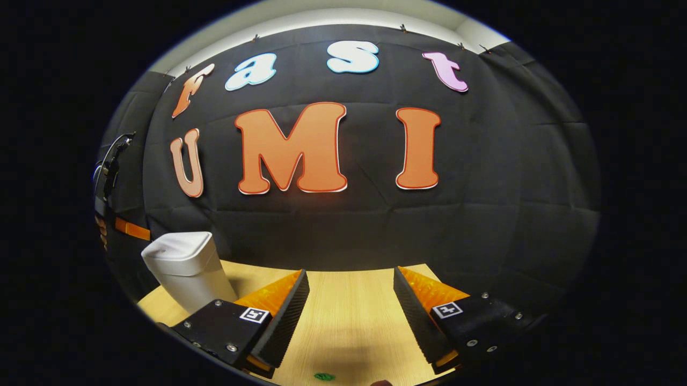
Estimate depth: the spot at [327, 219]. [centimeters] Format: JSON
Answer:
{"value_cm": 56.5}
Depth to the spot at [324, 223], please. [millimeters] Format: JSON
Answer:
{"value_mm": 568}
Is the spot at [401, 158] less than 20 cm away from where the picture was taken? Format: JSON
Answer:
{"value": false}
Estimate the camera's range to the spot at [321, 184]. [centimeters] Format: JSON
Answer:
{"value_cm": 52.9}
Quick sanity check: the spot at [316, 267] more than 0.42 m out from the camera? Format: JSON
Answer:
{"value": true}
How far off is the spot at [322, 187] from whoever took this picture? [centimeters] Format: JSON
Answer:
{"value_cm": 53.3}
